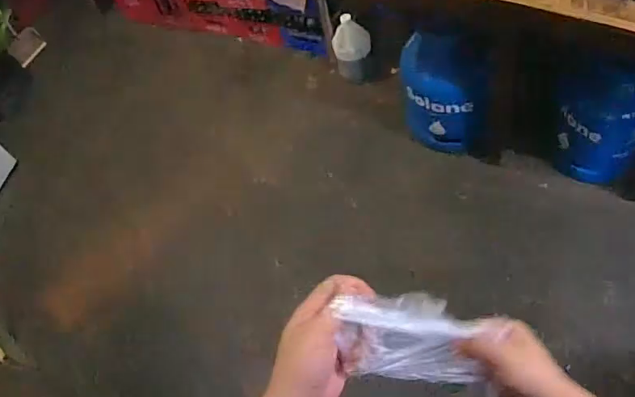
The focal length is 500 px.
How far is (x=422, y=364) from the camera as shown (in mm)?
429

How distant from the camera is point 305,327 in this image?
1.350ft

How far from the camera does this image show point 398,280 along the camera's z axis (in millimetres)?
1555

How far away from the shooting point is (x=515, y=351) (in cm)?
41.4

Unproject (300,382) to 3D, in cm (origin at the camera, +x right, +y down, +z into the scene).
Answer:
(-2.0, 15.4, 39.9)

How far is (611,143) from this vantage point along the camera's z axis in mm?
1272

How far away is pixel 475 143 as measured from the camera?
1561 millimetres

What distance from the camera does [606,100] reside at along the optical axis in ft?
4.136

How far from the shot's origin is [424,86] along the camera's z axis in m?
1.554

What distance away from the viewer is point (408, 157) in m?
1.741
